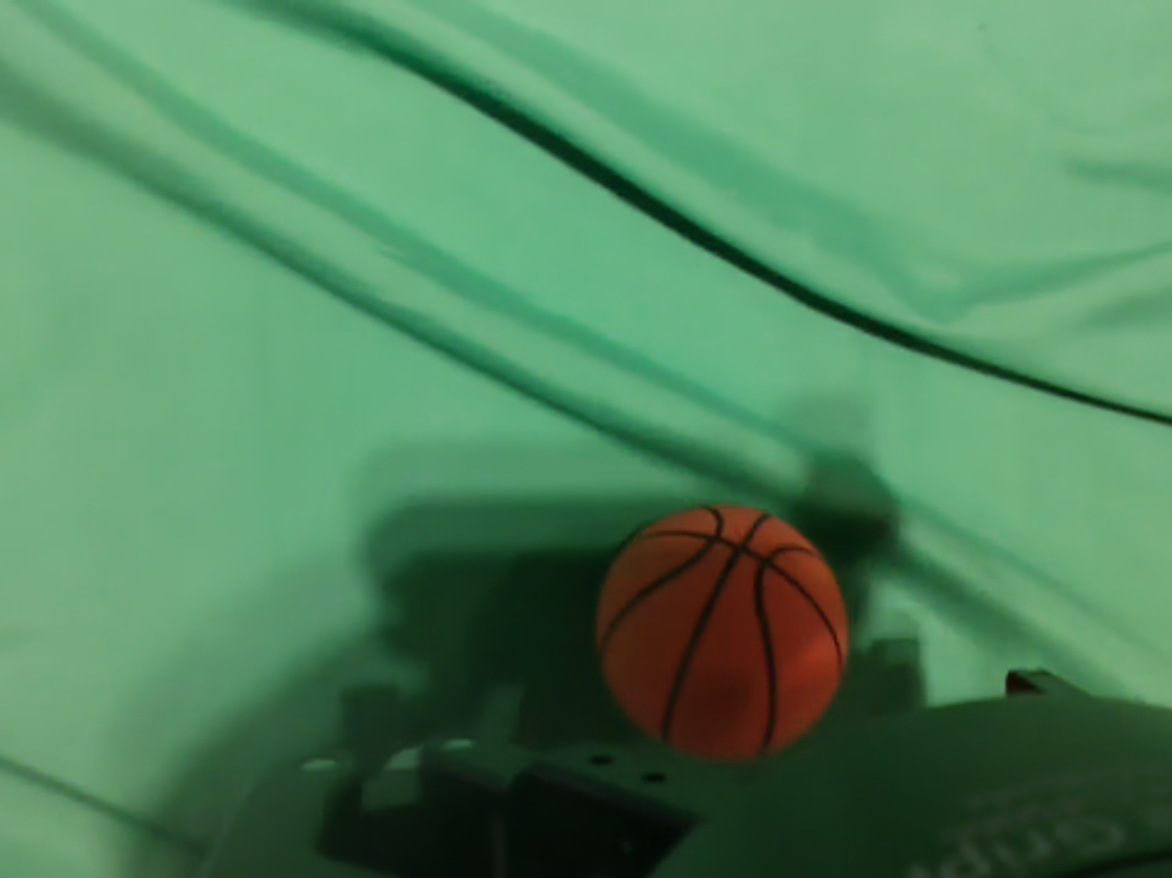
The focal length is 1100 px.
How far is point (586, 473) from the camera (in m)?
0.291
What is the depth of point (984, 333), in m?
0.299
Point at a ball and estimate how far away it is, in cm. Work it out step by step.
Pixel: (723, 637)
Edge pixels: (598, 633), (847, 633)
Apparent size = 847 - 598 = 249 px
Physical size: about 5.7 cm
Depth = focal length * physical size / apparent size = 1100 * 5.7 / 249 = 25.2 cm
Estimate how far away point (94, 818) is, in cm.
27.5
